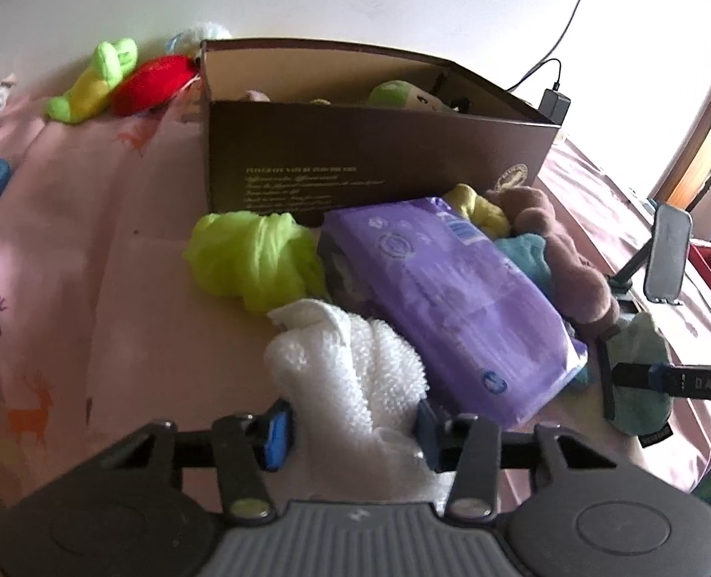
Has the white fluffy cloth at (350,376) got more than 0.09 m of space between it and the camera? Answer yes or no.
Yes
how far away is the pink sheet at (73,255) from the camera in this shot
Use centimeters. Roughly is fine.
It's about 25 cm away.
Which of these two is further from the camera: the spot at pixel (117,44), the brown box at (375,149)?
The spot at pixel (117,44) is the more distant one.
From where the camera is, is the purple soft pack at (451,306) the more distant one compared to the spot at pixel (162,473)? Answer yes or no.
Yes
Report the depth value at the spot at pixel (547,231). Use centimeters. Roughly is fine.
Looks like 25 cm.
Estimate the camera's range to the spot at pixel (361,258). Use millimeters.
Close to 199 mm.
